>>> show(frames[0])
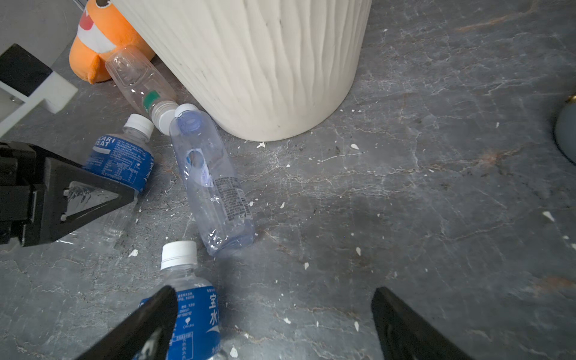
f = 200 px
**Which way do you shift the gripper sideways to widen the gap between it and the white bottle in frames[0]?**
right

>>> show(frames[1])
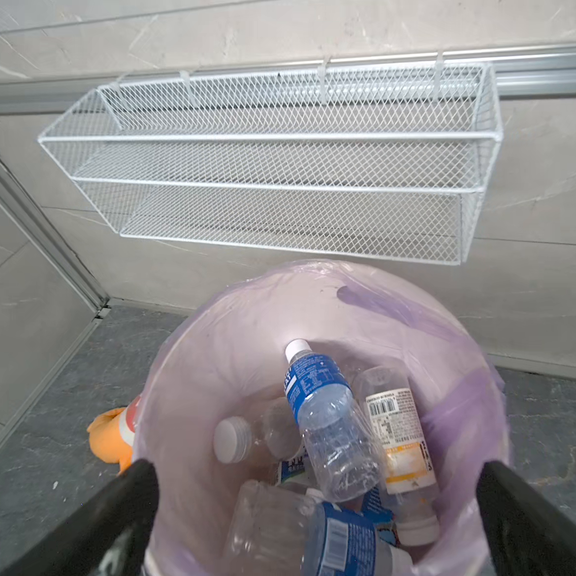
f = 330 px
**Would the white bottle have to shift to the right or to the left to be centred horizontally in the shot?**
left

